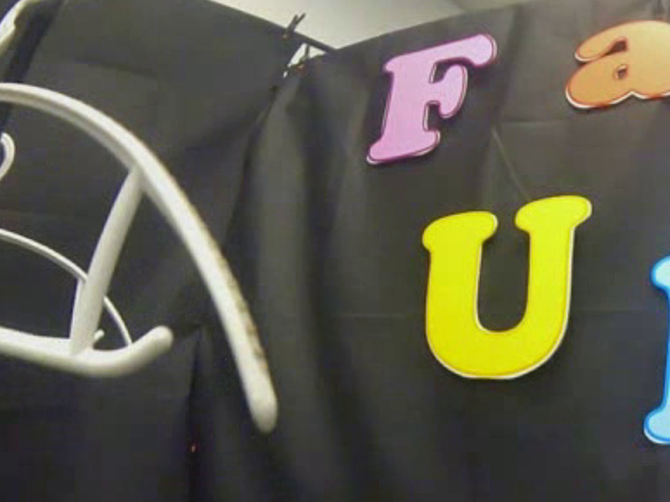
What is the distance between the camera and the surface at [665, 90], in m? 0.738 metres
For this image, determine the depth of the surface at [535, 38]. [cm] 98.3 centimetres
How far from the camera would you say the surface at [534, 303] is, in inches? 29.4 inches
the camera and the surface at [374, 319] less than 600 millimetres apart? no
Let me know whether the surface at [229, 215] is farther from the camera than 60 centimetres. yes
